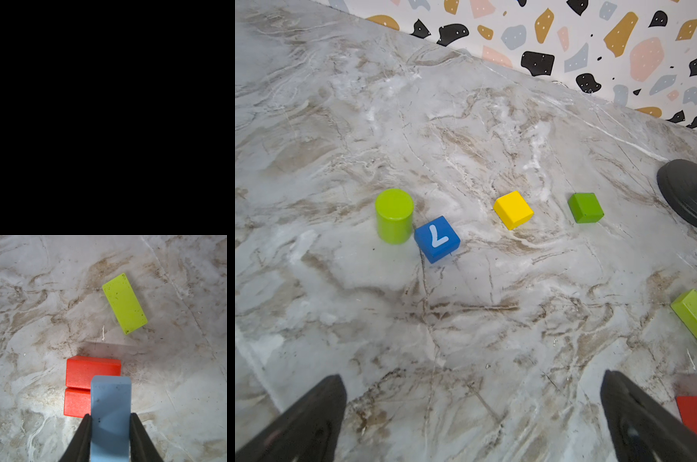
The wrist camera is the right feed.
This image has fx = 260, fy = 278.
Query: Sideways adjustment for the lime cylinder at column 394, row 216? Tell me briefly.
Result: 6.1 cm left or so.
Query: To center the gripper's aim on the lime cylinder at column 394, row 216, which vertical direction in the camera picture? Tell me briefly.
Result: That's a move up.
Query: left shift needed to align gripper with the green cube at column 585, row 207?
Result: nope
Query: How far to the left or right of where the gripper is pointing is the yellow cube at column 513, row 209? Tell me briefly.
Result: Should be 4.1 cm right.
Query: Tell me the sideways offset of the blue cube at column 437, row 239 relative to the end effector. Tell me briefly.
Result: My estimate is 3.1 cm left.
